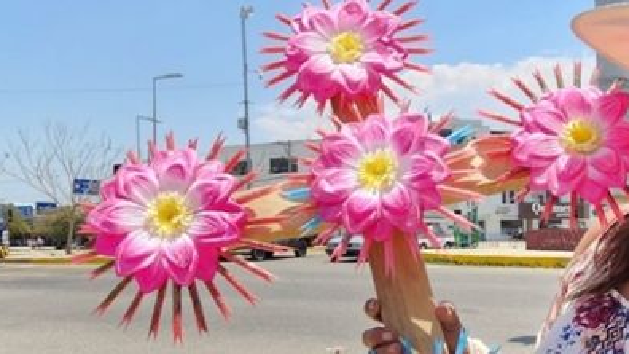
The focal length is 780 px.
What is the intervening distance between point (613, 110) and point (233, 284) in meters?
0.63

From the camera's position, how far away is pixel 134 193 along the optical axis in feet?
3.58

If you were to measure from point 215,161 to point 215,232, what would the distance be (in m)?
0.14

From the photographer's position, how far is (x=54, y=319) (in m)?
11.6

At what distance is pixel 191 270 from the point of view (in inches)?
39.6

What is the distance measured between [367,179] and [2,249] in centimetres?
2493

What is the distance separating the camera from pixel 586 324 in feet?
3.79

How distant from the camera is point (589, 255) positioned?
4.42 ft

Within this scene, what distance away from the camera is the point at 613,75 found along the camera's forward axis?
3.04 m

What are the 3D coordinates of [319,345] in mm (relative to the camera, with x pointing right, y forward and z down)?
(63, 8523, 1833)

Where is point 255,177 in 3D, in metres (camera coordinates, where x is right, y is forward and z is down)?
(-0.08, 1.18, 0.00)

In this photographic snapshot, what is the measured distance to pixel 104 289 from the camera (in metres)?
16.2

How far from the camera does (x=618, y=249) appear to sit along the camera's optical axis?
4.07 ft

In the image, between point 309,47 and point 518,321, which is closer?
point 309,47

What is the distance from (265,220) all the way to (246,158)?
0.47 feet

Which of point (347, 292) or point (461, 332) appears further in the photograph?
point (347, 292)

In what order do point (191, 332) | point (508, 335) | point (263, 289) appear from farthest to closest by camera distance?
point (263, 289)
point (191, 332)
point (508, 335)

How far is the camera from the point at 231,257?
1.10m

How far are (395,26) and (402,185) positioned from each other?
0.33 meters

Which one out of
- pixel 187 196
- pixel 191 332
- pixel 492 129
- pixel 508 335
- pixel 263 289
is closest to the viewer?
pixel 187 196

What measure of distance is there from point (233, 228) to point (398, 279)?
26cm

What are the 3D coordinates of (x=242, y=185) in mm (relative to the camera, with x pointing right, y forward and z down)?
(-97, 1148, 14)
